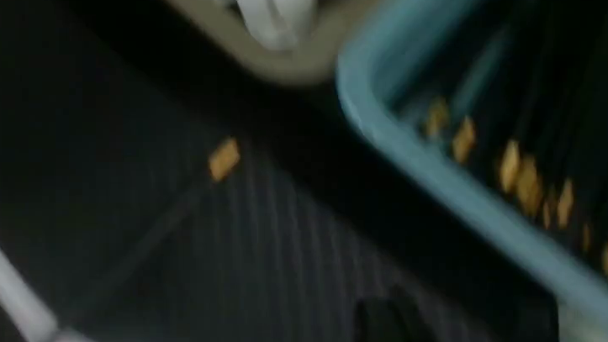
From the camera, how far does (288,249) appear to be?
39.9 centimetres

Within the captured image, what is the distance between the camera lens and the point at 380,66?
33.2cm

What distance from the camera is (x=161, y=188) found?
1.286ft

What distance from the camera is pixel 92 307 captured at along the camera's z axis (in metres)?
0.376

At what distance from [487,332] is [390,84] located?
0.140 meters

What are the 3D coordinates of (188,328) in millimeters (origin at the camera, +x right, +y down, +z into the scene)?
(-58, 80, 383)

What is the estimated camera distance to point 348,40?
13.05 inches

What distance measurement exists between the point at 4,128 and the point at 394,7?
0.671 ft

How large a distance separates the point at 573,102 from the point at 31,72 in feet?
0.956

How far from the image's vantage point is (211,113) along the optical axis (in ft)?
1.322

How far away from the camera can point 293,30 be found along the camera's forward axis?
1.233 feet

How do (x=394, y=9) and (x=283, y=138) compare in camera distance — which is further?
(x=283, y=138)

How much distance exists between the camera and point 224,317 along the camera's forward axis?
388 mm

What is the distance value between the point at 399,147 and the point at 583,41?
174 mm

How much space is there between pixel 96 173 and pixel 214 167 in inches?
2.40

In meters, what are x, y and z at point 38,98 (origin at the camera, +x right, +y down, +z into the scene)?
(-0.138, -0.038, 0.387)

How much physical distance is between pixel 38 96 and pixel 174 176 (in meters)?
0.082

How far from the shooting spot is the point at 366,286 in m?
0.404

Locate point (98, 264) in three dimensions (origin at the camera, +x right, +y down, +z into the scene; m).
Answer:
(-0.104, 0.047, 0.380)

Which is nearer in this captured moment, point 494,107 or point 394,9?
point 394,9
